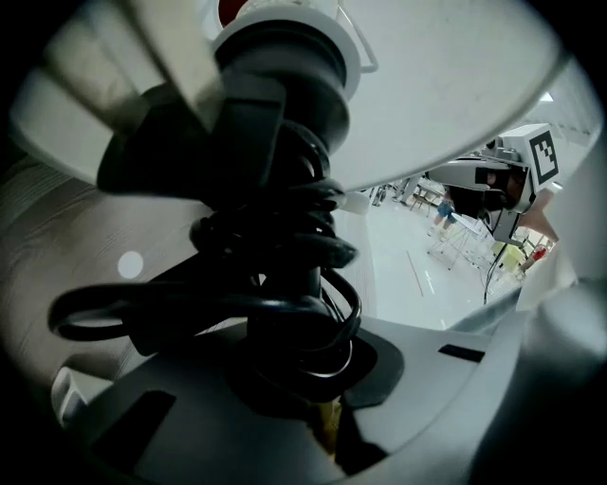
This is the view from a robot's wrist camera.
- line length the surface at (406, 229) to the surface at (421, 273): 1.05 m
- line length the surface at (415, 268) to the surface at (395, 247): 0.40 m
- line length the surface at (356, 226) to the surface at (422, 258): 1.89 m
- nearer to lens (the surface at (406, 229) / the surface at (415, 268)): The surface at (415, 268)
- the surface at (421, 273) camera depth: 1.49 m
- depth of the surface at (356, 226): 0.60 m
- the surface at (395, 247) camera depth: 1.80 m
